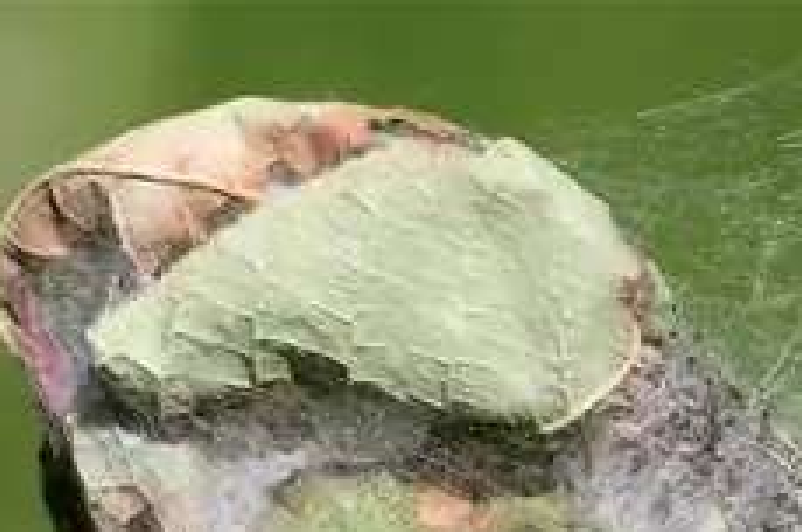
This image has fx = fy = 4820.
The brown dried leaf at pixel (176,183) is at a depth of 33.9 cm.
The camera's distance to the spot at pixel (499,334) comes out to 33.4 cm.
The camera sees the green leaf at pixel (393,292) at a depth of 33.5 cm.
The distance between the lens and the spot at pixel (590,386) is 33.7 cm.
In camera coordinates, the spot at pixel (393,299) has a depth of 33.5 cm.
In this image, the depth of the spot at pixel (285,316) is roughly 33.5 cm.
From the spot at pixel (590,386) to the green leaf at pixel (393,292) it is 1.5 cm.
